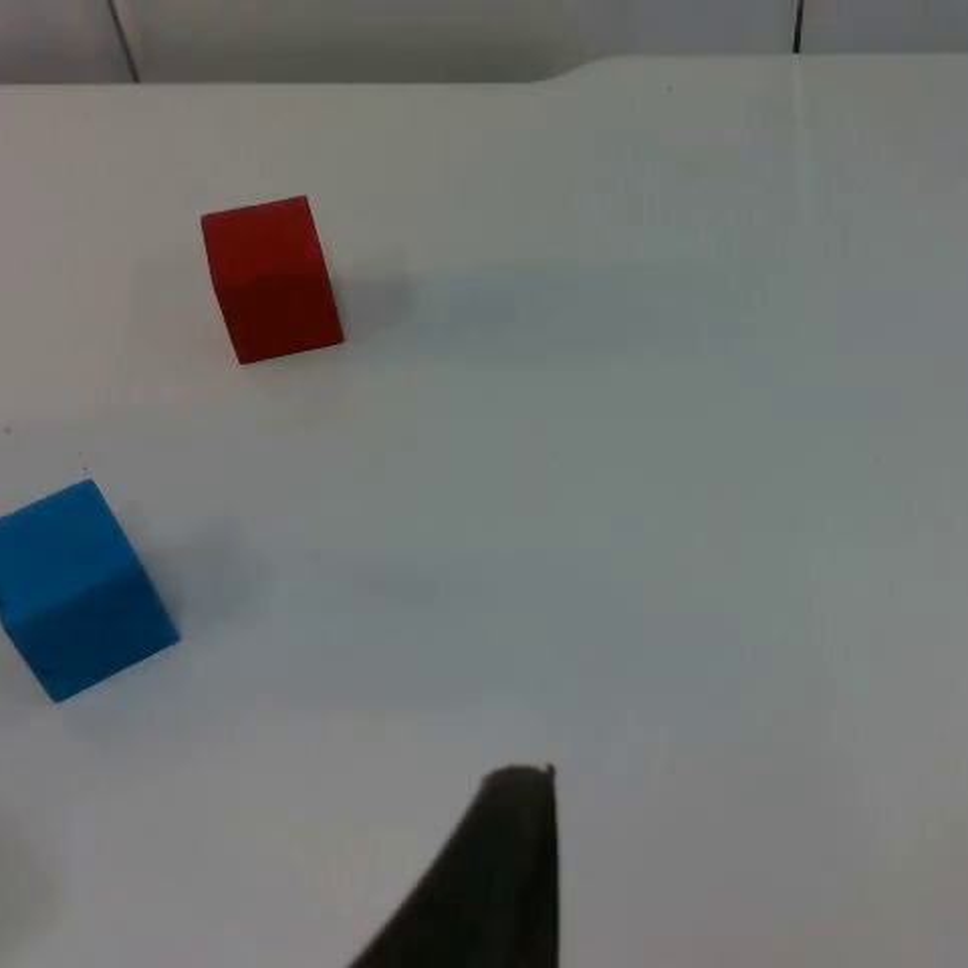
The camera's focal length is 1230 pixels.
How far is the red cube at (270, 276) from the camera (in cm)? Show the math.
Actual size: about 6.6 cm
Edges: (255, 207), (287, 353)
Size in pixels = sqrt((287 - 255)^2 + (353 - 207)^2) = 149 px
Distance from the camera = focal length * actual size / size in pixels = 1230 * 6.6 / 149 = 54.5 cm
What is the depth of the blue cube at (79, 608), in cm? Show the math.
Actual size: about 6.9 cm
Edges: (28, 505), (113, 675)
Size in pixels = sqrt((113 - 28)^2 + (675 - 505)^2) = 190 px
Distance from the camera = focal length * actual size / size in pixels = 1230 * 6.9 / 190 = 44.7 cm
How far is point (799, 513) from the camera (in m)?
0.50
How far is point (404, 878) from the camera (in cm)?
40.7
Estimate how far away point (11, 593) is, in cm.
42.7
